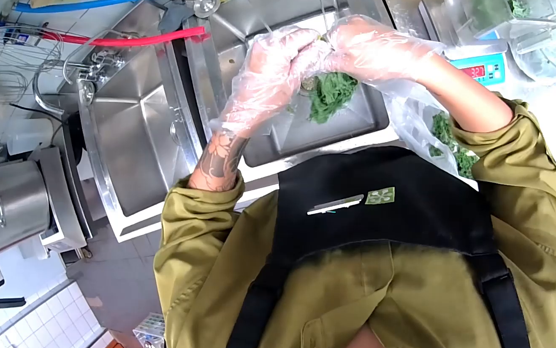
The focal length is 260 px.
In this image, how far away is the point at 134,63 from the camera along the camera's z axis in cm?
88.7

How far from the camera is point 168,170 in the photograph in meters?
1.06

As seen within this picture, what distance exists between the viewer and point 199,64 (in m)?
0.60

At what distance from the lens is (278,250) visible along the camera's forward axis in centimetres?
27.1

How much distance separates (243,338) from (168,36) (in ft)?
2.27

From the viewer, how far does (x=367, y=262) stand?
206 mm

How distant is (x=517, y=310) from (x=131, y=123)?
116.1cm

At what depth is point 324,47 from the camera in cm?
25.7

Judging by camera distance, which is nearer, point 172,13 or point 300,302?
point 300,302

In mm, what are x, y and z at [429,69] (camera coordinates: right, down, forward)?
(141, -102, 205)

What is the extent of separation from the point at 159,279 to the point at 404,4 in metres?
0.69

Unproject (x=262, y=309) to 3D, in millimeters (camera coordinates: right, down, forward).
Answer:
(-17, 119, 208)

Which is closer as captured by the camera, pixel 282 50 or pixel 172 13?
pixel 282 50

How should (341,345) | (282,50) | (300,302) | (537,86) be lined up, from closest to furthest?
(341,345), (300,302), (282,50), (537,86)

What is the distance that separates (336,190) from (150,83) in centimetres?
101.3

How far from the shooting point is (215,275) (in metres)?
0.26

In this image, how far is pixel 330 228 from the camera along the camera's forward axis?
27.3 cm

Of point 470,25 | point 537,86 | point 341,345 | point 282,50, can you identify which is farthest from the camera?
point 537,86

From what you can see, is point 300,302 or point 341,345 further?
point 300,302

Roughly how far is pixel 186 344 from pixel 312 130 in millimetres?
745

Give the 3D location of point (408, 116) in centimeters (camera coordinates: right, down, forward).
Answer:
(24.8, -11.2, 44.9)

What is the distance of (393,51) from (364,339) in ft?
0.81

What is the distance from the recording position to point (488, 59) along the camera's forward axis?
37.9 cm
